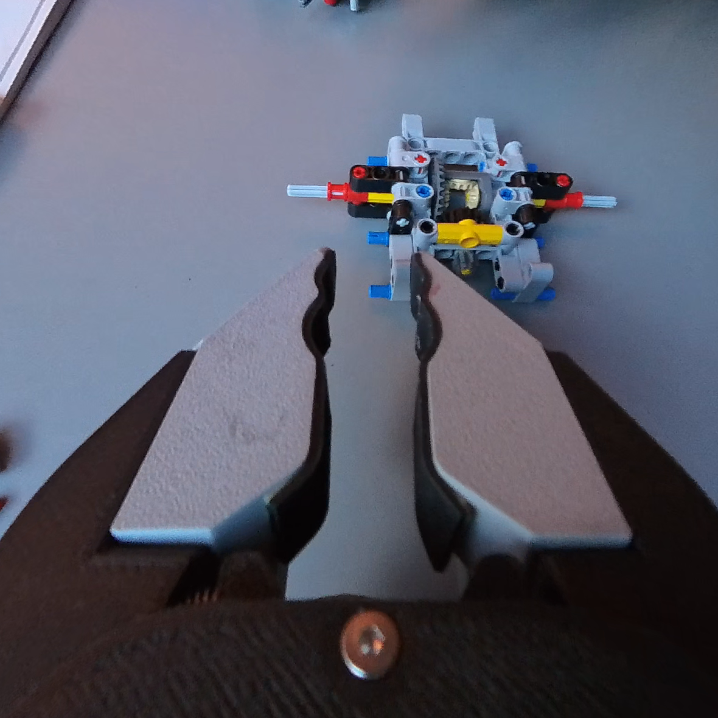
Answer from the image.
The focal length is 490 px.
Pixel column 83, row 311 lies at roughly 0.187 metres from the camera.
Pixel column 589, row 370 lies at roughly 0.180 metres from the camera.
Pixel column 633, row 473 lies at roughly 0.073 metres from the camera.
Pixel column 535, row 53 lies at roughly 0.245 metres from the camera.
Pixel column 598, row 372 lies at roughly 0.180 metres from the camera.
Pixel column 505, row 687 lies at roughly 0.050 metres from the camera.
